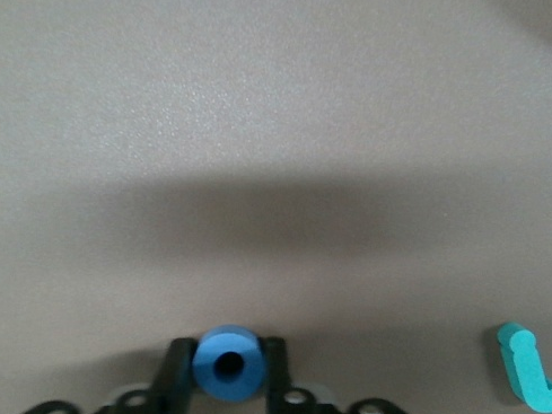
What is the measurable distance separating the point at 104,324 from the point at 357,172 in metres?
0.10

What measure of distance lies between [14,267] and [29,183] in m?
0.03

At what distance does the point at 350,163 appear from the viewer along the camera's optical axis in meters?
0.15

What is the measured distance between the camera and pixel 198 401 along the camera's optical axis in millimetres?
158

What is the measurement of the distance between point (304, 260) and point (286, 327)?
1.00 inches

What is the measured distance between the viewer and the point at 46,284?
150 mm

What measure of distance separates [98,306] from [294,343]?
0.07 m

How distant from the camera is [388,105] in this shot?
5.96 inches

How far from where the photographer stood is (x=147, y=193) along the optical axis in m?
0.15

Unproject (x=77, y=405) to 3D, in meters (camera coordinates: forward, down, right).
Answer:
(0.156, 0.072, -0.072)

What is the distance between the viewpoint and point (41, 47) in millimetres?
142

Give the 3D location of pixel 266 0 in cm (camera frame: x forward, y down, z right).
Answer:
(14.5, -6.9, -0.3)

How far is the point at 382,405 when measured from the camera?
112mm

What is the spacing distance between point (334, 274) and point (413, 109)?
2.50 inches

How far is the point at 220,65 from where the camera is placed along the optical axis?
0.15 meters

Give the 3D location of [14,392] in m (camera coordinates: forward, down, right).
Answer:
(0.154, 0.067, -0.095)

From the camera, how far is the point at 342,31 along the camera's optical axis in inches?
5.81

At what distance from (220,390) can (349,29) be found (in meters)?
0.13
